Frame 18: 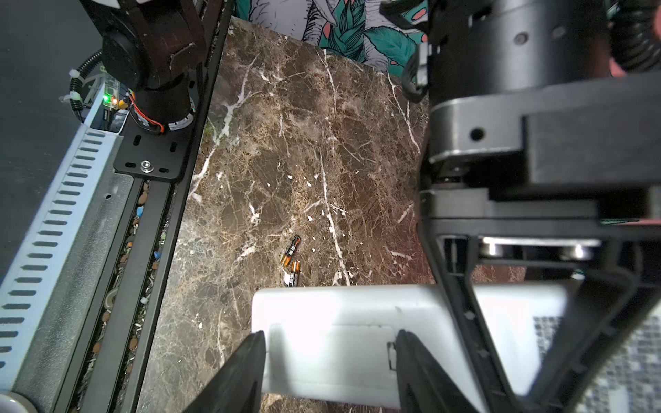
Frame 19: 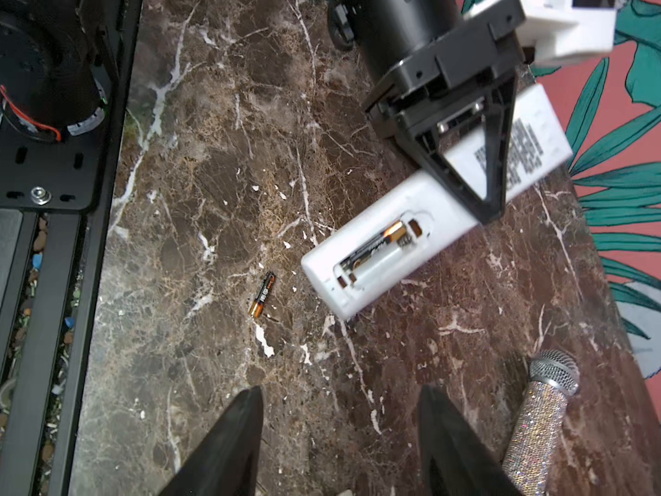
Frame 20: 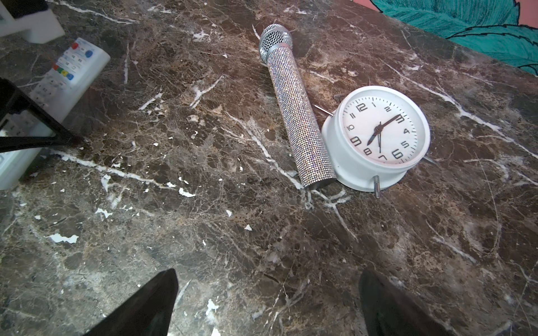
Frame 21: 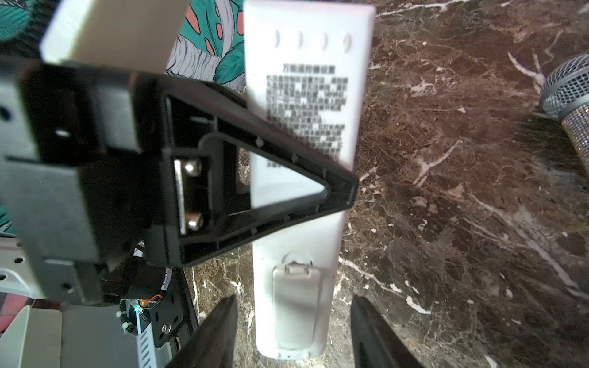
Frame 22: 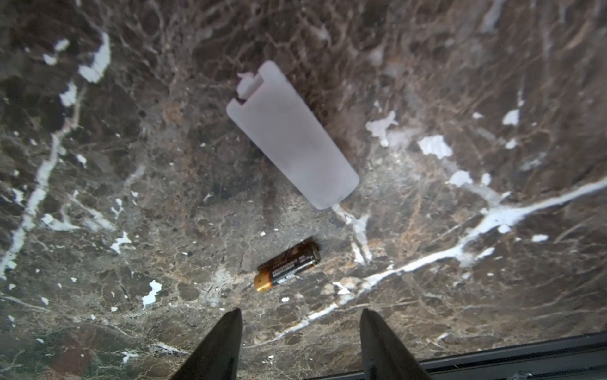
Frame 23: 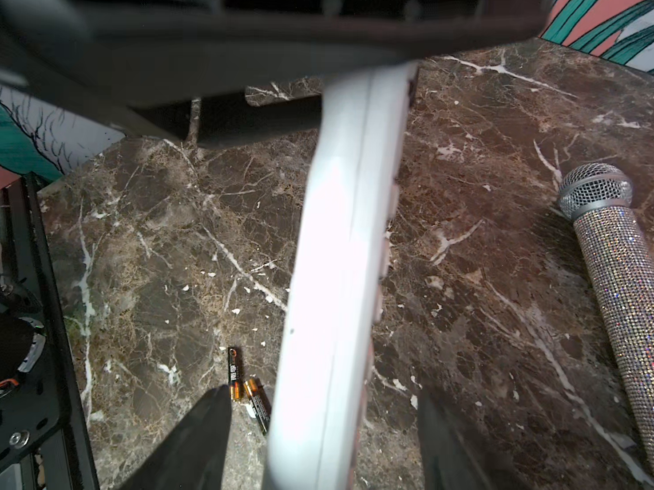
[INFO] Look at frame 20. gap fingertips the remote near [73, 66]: 12 inches
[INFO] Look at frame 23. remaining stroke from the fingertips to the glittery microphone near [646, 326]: 4 inches
